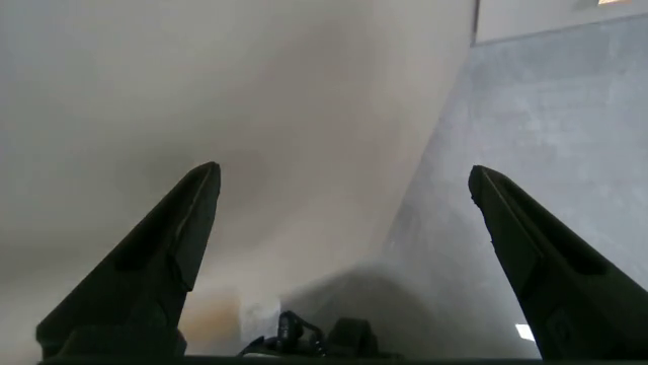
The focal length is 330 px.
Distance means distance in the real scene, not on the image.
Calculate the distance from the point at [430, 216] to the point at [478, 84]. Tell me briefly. It's about 10.2in.
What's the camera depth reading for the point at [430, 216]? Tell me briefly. About 24.9in from the camera.
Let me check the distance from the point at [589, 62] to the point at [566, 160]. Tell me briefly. Close to 6.5in.
